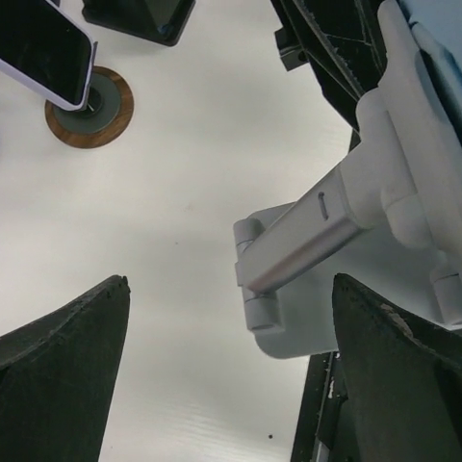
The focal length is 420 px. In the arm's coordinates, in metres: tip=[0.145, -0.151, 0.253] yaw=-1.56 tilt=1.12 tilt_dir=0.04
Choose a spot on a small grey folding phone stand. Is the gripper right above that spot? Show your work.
Small grey folding phone stand: at (424, 217)
Spot straight below the gripper: (231, 287)
Offset right in the image: about 0.046 m
Offset up in the image: about 0.007 m
Image right, in the arm's axes = (cos(yaw), sin(yaw)) = (cos(-1.56), sin(-1.56)) = (0.011, -1.000)
Image up, in the arm's axes = (-sin(yaw), cos(yaw)) = (1.000, 0.011)
Move = offset right * image right + offset up * image up = 0.046 * (0.011, -1.000) + 0.007 * (1.000, 0.011) = (0.008, -0.046) m
Goal = tip + move = (0.145, -0.151) + (0.008, -0.046) = (0.153, -0.197) m
Distance to move = sqrt(0.008^2 + (-0.046)^2) = 0.047 m
Lined up (within 0.02 m)? 0.047 >= 0.02, so no
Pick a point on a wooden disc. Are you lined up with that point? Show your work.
Wooden disc: at (79, 140)
Spot straight below the gripper: (231, 287)
Offset right in the image: about -0.171 m
Offset up in the image: about 0.175 m
Image right, in the arm's axes = (cos(yaw), sin(yaw)) = (cos(-1.56), sin(-1.56)) = (0.011, -1.000)
Image up, in the arm's axes = (-sin(yaw), cos(yaw)) = (1.000, 0.011)
Move = offset right * image right + offset up * image up = -0.171 * (0.011, -1.000) + 0.175 * (1.000, 0.011) = (0.173, 0.173) m
Goal = tip + move = (0.145, -0.151) + (0.173, 0.173) = (0.318, 0.022) m
Distance to move = sqrt(0.173^2 + 0.173^2) = 0.245 m
Lined up (within 0.02 m)? 0.245 >= 0.02, so no
